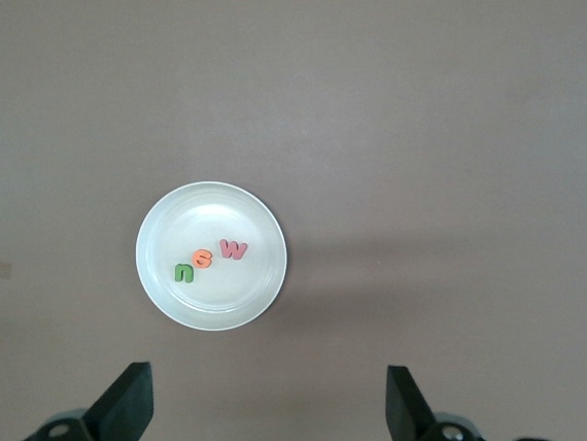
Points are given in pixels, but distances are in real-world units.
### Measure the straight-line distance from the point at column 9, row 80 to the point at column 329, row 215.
45.9 cm

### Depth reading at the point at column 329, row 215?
53.3 cm

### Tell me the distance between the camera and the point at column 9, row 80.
53.1 cm

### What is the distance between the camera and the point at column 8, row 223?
55.1 cm

